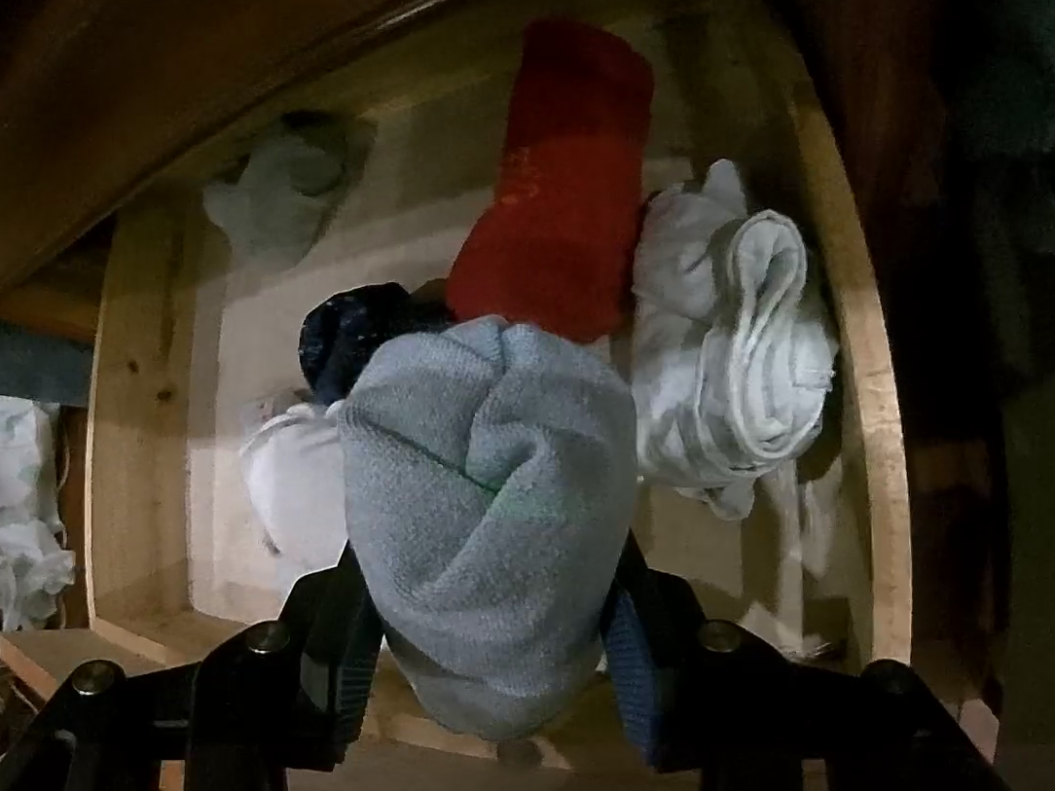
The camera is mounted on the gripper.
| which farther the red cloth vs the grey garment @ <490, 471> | red cloth |
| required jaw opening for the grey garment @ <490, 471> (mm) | 45 |
